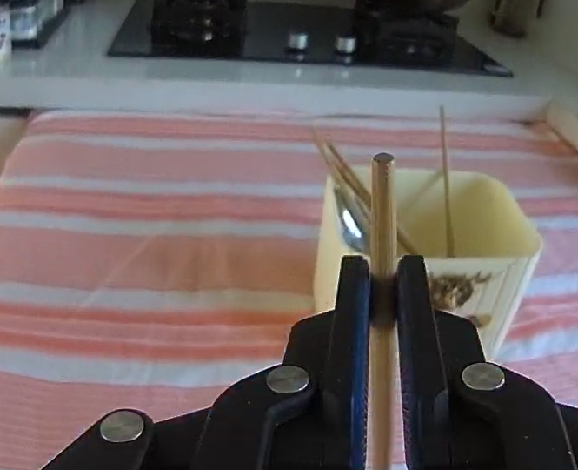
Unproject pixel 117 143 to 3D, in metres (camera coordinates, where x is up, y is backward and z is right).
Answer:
(0.115, -0.696, -0.234)

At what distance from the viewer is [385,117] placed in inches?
33.07

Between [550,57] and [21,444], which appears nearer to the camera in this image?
[21,444]

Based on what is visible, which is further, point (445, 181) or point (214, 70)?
point (214, 70)

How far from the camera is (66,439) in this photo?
1.154 feet

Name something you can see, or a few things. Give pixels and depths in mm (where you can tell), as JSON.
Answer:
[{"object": "pink-and-white striped cloth", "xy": [122, 247], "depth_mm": 528}, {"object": "cream utensil holder", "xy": [474, 247]}, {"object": "metal spoon", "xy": [354, 225]}]

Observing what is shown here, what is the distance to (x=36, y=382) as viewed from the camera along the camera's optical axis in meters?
0.39

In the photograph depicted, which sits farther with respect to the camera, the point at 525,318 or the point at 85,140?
the point at 85,140

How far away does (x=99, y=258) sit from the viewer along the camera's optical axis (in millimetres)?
512

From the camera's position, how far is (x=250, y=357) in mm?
439

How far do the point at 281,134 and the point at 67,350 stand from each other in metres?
0.46

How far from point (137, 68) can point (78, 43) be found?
0.17 meters

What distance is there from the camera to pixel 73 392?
1.272 ft

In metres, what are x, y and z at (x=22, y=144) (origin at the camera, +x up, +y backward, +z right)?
(0.104, -0.661, -0.366)

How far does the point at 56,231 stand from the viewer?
1.753 ft

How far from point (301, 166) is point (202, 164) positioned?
128mm

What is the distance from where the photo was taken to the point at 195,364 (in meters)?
0.43

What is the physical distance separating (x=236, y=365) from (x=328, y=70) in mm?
579
